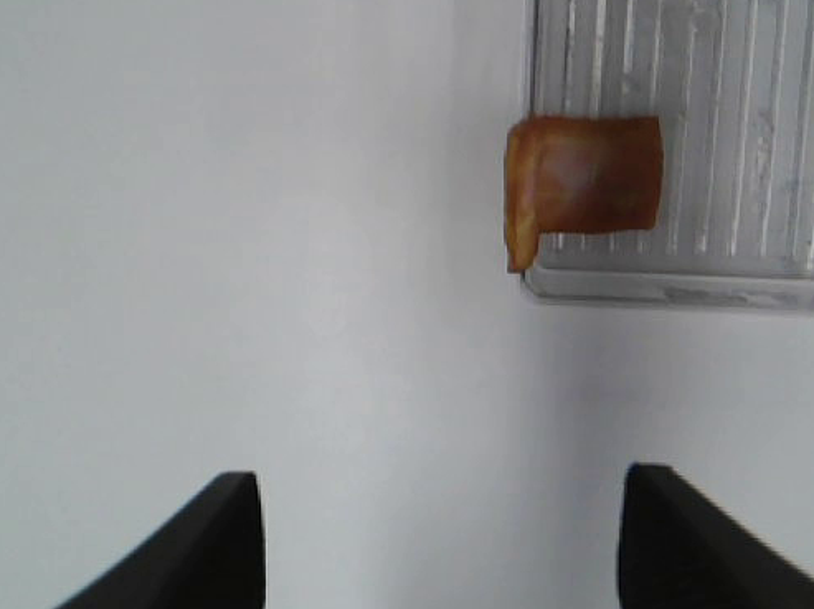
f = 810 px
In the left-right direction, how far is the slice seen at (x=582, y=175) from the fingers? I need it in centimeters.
right: 5.8 cm
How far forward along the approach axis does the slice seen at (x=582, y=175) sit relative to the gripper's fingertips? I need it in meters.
0.205 m
